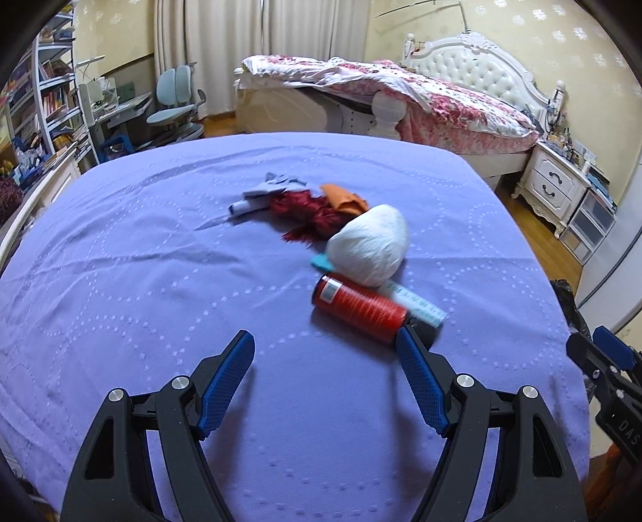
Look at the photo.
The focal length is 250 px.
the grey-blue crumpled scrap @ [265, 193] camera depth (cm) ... 19
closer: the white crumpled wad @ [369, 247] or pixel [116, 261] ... white crumpled wad @ [369, 247]
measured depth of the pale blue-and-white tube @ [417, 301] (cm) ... 14
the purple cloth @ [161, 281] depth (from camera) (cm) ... 15
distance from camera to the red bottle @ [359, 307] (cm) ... 13
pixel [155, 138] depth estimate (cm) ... 185
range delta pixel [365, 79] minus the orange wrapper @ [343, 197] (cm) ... 31
